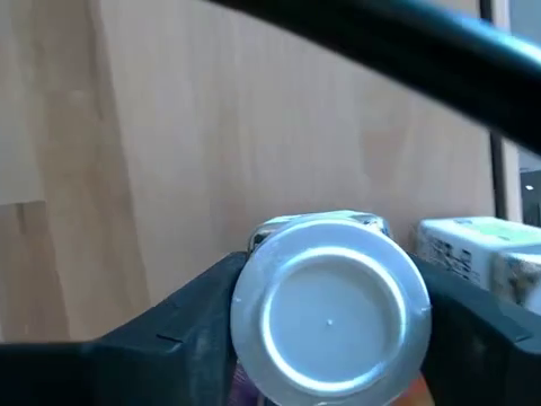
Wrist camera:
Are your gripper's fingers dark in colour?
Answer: Yes, they're dark.
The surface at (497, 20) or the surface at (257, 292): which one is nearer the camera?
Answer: The surface at (257, 292)
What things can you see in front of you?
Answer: I can see a round silver-grey lidded container between dark gripper fingers, a black bar, some white packaging and a wooden surface.
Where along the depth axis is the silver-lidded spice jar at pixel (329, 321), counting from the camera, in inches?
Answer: 3.3 inches
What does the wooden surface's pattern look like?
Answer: It has light brown planks with a soft grain and some darker patches.
